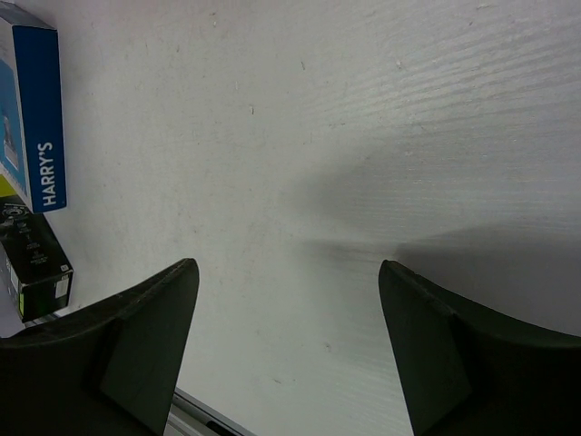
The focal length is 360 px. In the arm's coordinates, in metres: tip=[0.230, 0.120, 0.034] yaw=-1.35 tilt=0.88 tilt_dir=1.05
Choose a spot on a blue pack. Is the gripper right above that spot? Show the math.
Blue pack: pixel (31, 106)
Spot straight below the gripper: (327, 240)
Error right in the image ≈ -0.319 m
Error up in the image ≈ 0.056 m
Image right, in the arm's axes = (cos(yaw), sin(yaw)) = (cos(-1.35), sin(-1.35)) = (0.219, -0.976)
Image up, in the arm's axes = (-sin(yaw), cos(yaw)) = (0.976, 0.219)
Move = error right × image right + error up × image up = -0.319 × (0.219, -0.976) + 0.056 × (0.976, 0.219) = (-0.015, 0.324) m
Goal = tip + move = (0.230, 0.120) + (-0.015, 0.324) = (0.215, 0.444) m
Distance to move = √((-0.015)² + 0.324²) = 0.324 m
Lined up (within 0.02 m)? 0.324 ≥ 0.02, so no
